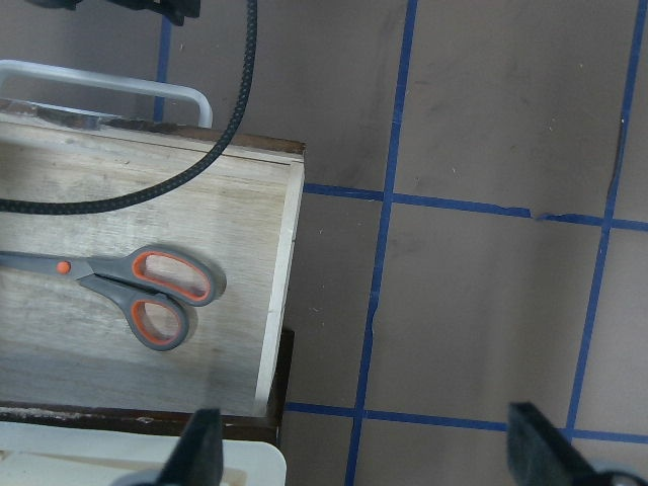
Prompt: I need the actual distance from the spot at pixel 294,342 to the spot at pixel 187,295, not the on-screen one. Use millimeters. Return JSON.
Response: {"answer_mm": 174}

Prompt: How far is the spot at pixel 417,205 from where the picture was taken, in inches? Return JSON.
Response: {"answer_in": 19.5}

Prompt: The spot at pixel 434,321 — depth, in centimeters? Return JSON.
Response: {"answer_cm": 50.9}

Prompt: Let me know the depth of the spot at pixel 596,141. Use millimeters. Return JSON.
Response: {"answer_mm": 492}

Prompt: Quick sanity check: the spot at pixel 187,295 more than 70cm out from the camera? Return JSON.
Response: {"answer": false}

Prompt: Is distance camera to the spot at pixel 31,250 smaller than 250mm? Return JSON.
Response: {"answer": false}

